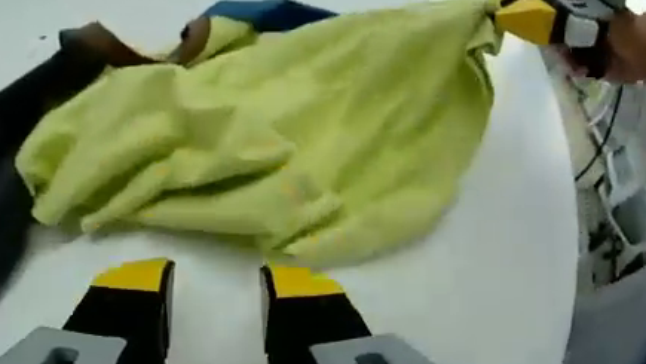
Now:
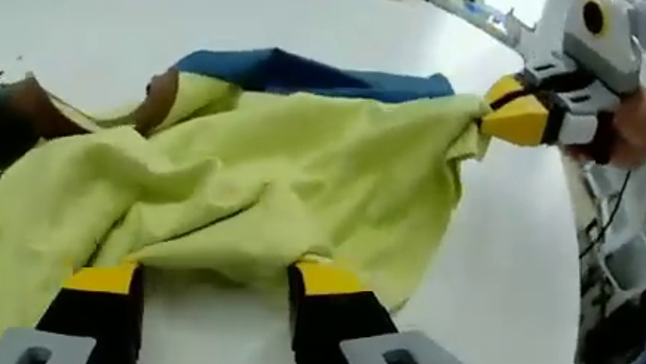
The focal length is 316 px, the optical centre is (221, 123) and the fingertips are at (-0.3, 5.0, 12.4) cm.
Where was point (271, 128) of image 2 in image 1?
[295, 53]
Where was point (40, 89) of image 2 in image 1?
[105, 30]
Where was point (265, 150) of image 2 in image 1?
[290, 75]
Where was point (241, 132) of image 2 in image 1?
[267, 60]
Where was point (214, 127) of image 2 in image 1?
[241, 59]
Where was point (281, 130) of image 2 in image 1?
[305, 54]
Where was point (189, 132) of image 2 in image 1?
[221, 65]
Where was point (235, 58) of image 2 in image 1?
[252, 6]
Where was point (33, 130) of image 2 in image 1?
[97, 65]
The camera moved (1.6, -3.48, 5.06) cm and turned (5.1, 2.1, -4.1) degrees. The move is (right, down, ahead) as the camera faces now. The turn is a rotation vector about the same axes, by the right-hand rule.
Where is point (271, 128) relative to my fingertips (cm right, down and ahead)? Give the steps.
In image 1: (295, 53)
Lens distortion: too large to triangulate
Depth by eye ≈ 18.8 cm
Right of the camera = (x − centre x) × depth / focal length = (271 − 221) × 18.8 / 316 = 3.0 cm
Down from the camera = (y − centre y) × depth / focal length = (128 − 123) × 18.8 / 316 = 0.3 cm
Offset = (right, down, depth) − fingertips = (3.0, 0.3, 18.8) − (-0.3, 5.0, 12.4) = (3.3, -4.7, 6.4) cm
Between the fingers? no
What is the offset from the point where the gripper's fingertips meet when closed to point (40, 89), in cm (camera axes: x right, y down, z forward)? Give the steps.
In image 1: (105, 30)
Lens distortion: too large to triangulate
Depth by eye ≈ 15.8 cm
Right of the camera ≈ -10.3 cm
Down from the camera ≈ -1.9 cm
Offset = (right, down, depth) − fingertips = (-10.3, -1.9, 15.8) − (-0.3, 5.0, 12.4) = (-10.0, -6.9, 3.4) cm
Between the fingers? no
